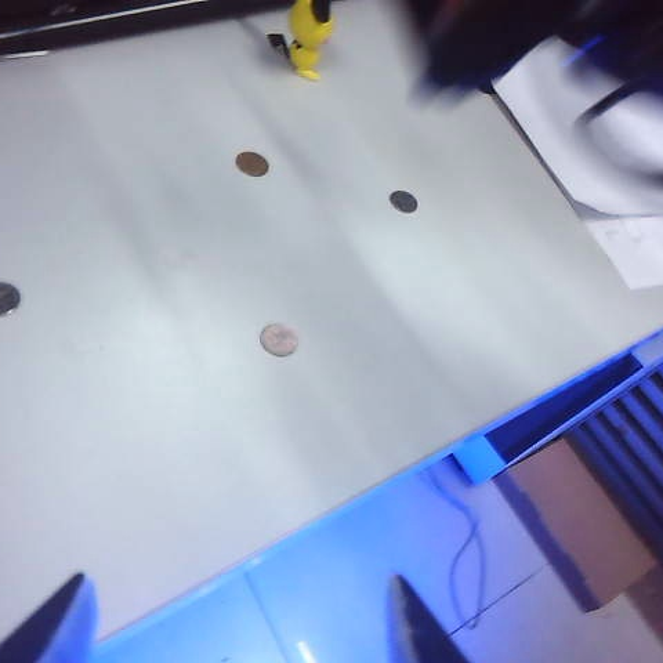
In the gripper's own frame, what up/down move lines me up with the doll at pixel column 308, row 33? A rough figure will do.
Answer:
Up: 5 cm.
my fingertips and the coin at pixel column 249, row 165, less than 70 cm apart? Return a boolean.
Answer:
True
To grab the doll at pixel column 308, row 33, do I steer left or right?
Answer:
Right.
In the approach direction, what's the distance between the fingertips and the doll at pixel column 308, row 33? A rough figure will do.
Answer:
40 cm.
